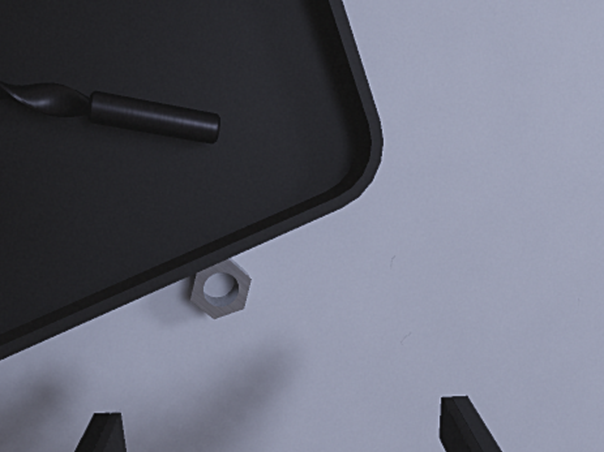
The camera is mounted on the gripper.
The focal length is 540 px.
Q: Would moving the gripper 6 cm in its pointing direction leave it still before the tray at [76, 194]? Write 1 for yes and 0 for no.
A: 0
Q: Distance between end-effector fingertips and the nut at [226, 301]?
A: 5.6 cm
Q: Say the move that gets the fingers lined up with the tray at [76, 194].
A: left: 5.4 cm, then up: 3.7 cm
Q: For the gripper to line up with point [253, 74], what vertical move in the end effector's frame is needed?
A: up: 6.9 cm
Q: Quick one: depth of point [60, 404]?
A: 16.0 cm
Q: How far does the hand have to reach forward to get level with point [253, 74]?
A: 6.2 cm
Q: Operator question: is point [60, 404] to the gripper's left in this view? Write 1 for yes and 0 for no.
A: 1
